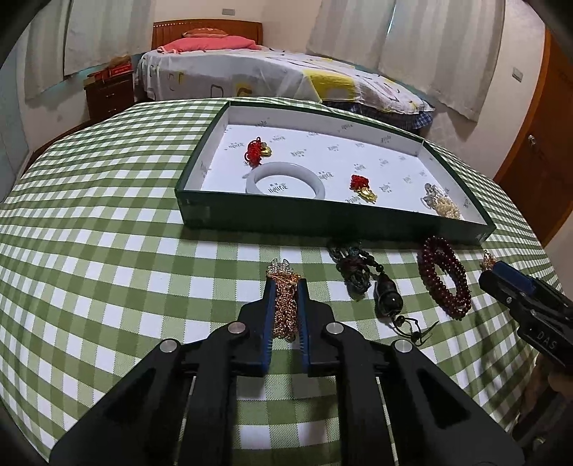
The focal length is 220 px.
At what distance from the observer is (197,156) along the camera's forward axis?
0.169m

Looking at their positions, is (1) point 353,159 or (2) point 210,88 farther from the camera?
(2) point 210,88

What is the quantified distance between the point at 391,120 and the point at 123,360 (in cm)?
119.9

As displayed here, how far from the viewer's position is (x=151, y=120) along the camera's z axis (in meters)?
0.283

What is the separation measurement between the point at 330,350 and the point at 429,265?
13.2cm

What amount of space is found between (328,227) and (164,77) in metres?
1.505

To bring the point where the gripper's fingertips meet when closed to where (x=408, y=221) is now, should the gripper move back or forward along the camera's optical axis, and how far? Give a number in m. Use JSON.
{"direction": "forward", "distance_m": 0.027}

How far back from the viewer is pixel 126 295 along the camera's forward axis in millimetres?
109

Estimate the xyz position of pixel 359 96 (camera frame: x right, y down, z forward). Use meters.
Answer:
(0.242, -0.446, 0.606)

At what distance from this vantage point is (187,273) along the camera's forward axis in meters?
0.130

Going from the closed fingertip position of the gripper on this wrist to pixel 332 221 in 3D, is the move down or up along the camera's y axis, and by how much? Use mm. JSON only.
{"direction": "up", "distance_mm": 42}

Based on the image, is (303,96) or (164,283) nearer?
(164,283)

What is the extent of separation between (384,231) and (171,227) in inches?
6.56

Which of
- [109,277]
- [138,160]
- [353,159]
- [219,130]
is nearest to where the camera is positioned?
[109,277]

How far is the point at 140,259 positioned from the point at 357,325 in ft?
0.495

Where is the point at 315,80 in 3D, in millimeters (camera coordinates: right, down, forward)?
(74, -389, 470)

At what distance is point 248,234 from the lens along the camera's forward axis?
0.159m

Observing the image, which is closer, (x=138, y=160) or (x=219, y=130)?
(x=138, y=160)

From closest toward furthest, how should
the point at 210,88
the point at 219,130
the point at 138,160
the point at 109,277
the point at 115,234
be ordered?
the point at 109,277 < the point at 115,234 < the point at 138,160 < the point at 219,130 < the point at 210,88

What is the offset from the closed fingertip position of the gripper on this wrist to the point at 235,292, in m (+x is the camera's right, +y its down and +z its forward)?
(-0.030, 0.002, -0.003)

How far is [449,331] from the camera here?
124 mm

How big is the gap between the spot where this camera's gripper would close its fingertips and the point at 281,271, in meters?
0.013

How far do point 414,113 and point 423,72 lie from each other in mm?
503

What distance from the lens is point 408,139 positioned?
315 mm

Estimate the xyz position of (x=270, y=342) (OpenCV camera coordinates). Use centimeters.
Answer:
(-0.6, 4.1, 7.5)

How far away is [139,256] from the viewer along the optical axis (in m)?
0.130

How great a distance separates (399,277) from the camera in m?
0.154
